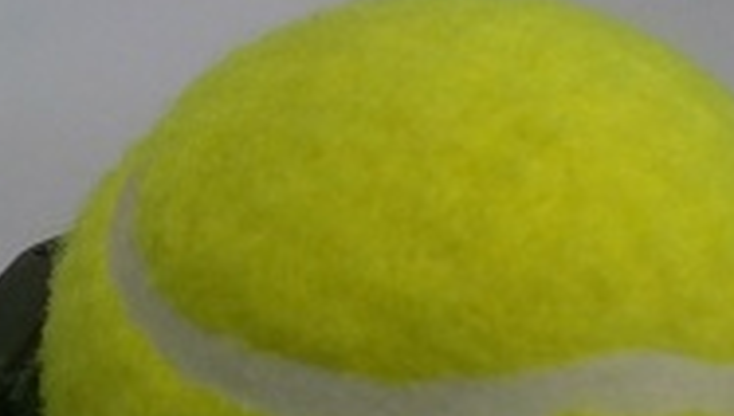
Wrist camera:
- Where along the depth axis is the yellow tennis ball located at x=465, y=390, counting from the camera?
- 1.9 in
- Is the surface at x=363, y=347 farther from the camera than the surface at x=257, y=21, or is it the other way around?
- The surface at x=257, y=21
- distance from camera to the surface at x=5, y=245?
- 8.9 in
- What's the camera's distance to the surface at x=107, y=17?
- 10.9 in
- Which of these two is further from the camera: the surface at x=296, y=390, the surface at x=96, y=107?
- The surface at x=96, y=107
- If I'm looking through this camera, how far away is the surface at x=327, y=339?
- 2.0 in
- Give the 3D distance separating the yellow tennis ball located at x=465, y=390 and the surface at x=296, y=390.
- 0.4 in
